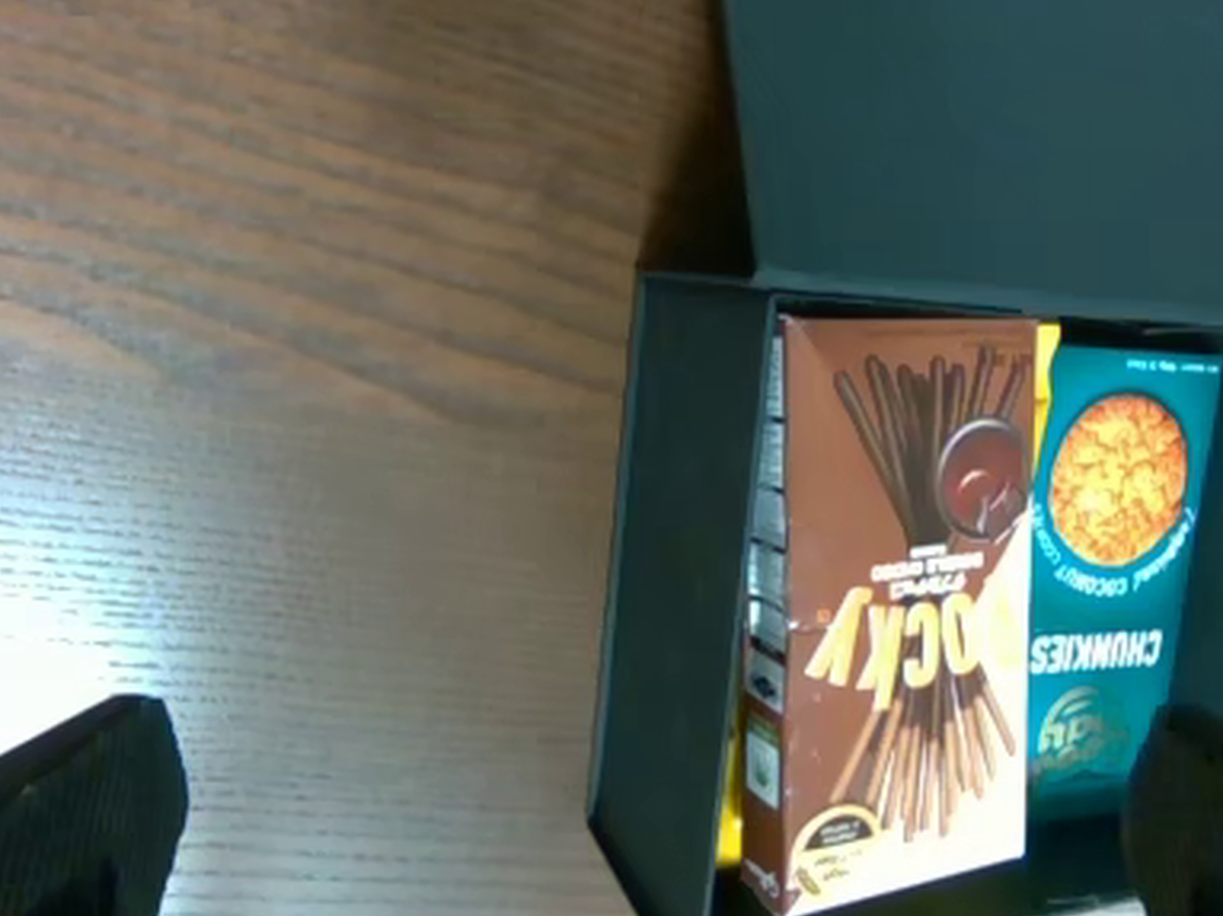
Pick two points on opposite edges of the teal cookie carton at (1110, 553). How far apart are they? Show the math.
True size ≈ 15.8 cm
Edge pixels: (1073, 814), (1139, 353)
Size in pixels = √((1139 − 1073)² + (814 − 353)²) = 466 px
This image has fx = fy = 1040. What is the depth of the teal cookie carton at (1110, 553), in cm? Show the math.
Depth = focal length × true size ÷ size in pixels = 1040 × 15.8 ÷ 466 = 35.3 cm
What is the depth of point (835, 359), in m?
0.249
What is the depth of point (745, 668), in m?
0.265
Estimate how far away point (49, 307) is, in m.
0.260
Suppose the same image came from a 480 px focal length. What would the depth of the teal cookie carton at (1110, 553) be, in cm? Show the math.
Depth = focal length × true size ÷ size in pixels = 480 × 15.8 ÷ 466 = 16.3 cm
